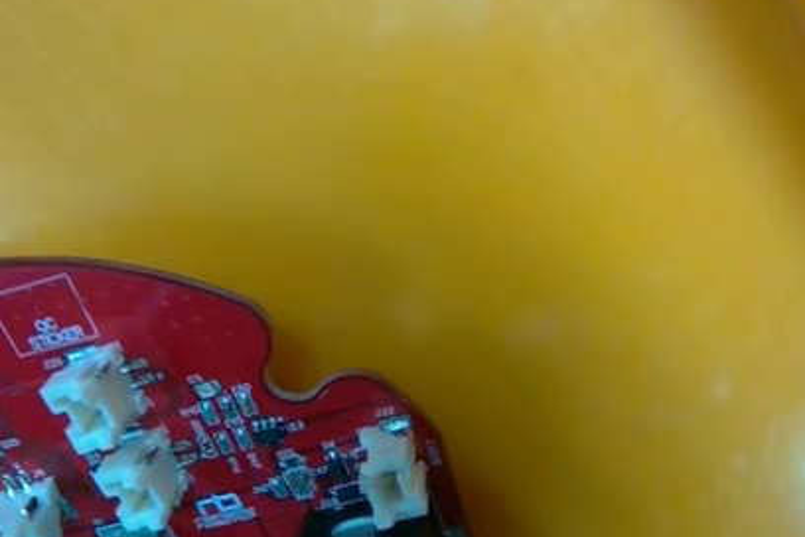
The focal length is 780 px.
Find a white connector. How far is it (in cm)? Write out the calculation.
Position in the image: (393, 478)
Edges: (393, 433), (393, 524)
Span in pixels = 524 - 433 = 91 px
Physical span ~ 1.1 cm
Depth = focal length * physical span / span in pixels = 780 * 1.1 / 91 = 9.4 cm
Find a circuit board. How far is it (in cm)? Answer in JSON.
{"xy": [247, 474], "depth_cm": 9.6}
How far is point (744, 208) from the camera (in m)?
0.089
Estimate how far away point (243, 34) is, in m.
0.083
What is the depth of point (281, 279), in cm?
9.2
